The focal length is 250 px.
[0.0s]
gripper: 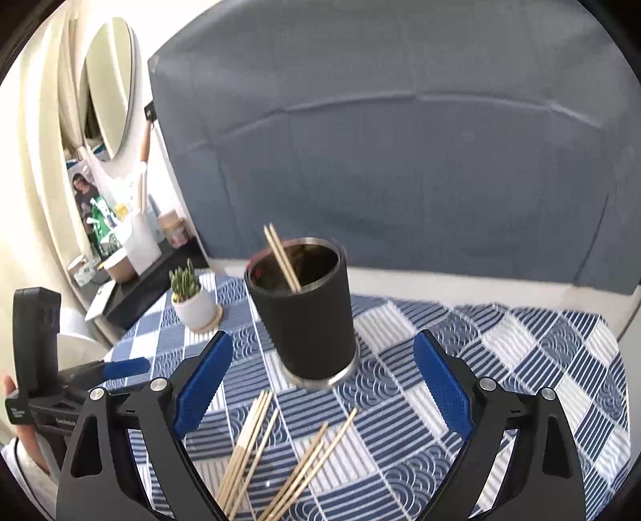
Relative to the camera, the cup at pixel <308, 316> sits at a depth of 22.8 centimetres.
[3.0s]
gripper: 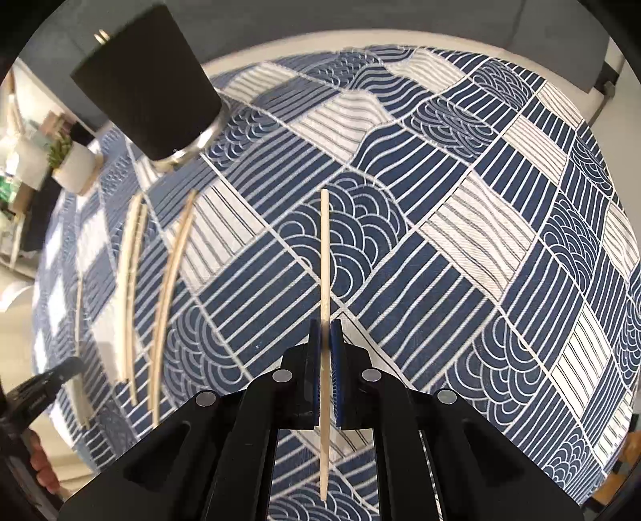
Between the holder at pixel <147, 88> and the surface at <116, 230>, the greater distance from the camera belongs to the surface at <116, 230>.
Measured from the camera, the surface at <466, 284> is 13.5 centimetres away.
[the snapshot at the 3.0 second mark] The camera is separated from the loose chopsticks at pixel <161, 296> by 16.6 centimetres.
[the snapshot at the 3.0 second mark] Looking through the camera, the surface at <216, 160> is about 19.9 centimetres away.
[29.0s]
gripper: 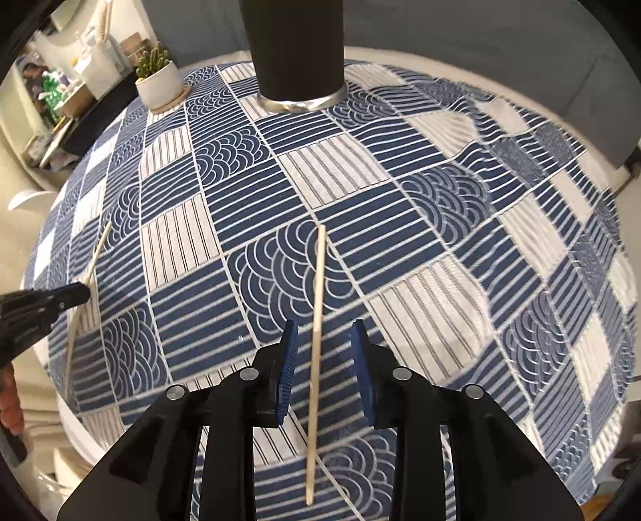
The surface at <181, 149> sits 23.1 centimetres from the camera.
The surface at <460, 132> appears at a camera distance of 21.3 centimetres.
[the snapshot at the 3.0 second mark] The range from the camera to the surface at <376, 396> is 6.9 centimetres.
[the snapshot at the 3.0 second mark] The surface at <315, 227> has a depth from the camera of 16.2 centimetres.
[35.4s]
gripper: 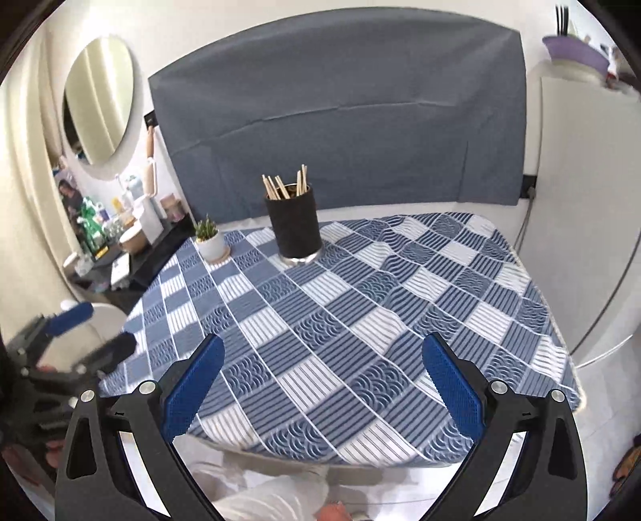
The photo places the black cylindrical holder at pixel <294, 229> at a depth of 52.4 centimetres.
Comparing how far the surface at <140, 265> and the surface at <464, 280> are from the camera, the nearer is the surface at <464, 280>.
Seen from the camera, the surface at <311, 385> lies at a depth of 33.9 centimetres.
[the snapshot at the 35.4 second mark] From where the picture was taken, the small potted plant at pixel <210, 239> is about 59.5 centimetres away.
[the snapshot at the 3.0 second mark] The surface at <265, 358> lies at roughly 14.3 centimetres from the camera.
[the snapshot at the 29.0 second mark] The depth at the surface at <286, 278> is 16.4 centimetres.
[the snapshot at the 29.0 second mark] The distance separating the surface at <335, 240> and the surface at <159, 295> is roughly 14.4 centimetres.
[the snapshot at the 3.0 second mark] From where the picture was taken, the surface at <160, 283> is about 17.2 centimetres away.
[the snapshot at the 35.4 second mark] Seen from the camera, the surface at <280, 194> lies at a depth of 55.4 centimetres.
